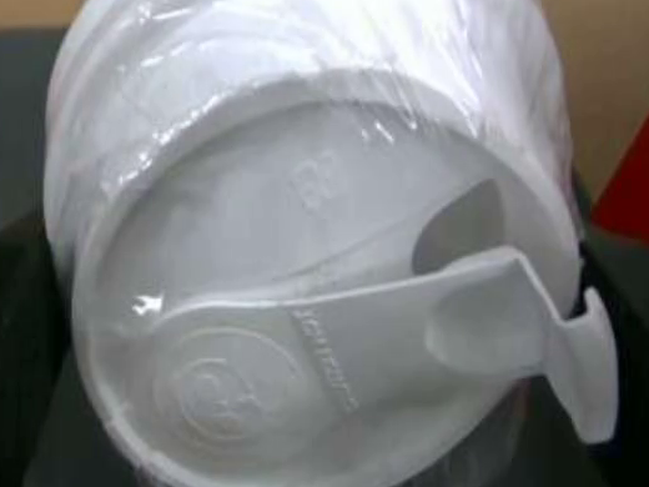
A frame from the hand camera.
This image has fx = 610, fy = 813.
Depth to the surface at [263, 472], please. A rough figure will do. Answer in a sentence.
The range from the camera to the surface at [263, 472] is 12 centimetres.
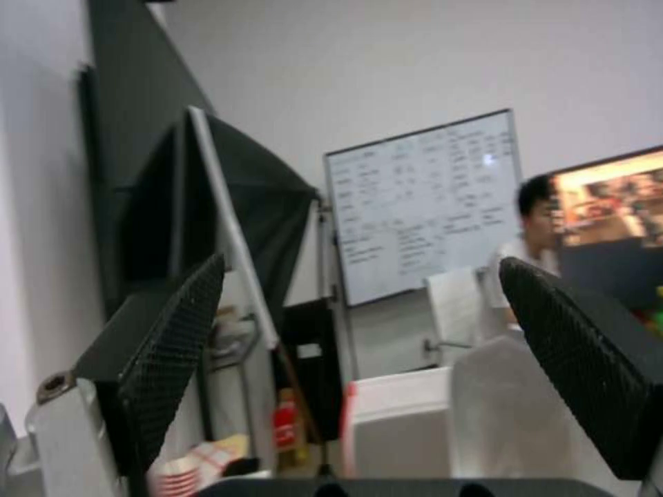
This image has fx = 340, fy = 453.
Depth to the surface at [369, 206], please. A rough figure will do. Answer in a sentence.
The range from the camera to the surface at [369, 206] is 246 centimetres.
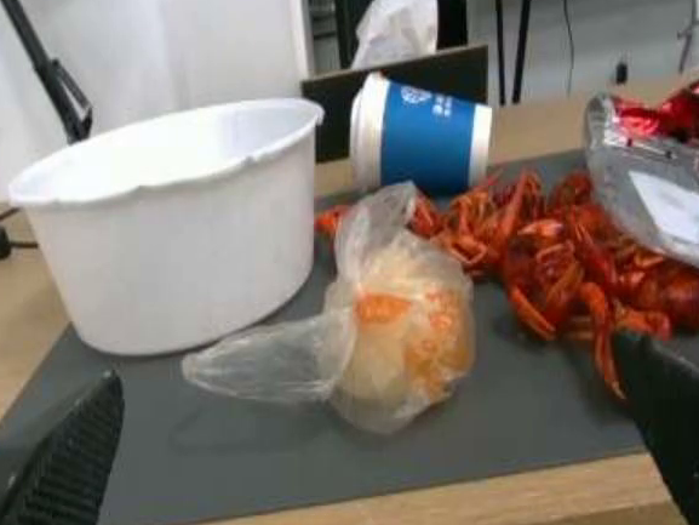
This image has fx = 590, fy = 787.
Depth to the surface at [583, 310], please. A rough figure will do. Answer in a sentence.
The range from the camera to the surface at [583, 310] is 32 centimetres.
